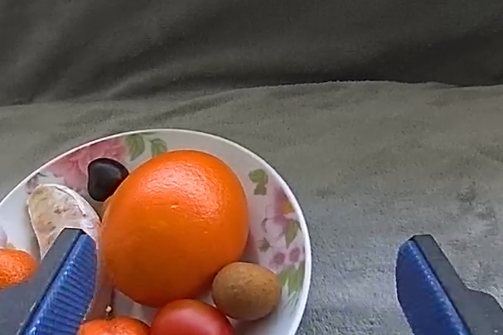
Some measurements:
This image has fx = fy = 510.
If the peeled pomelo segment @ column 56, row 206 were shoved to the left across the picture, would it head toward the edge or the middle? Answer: The edge
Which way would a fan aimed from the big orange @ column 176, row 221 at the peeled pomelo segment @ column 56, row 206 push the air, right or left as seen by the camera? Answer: Left
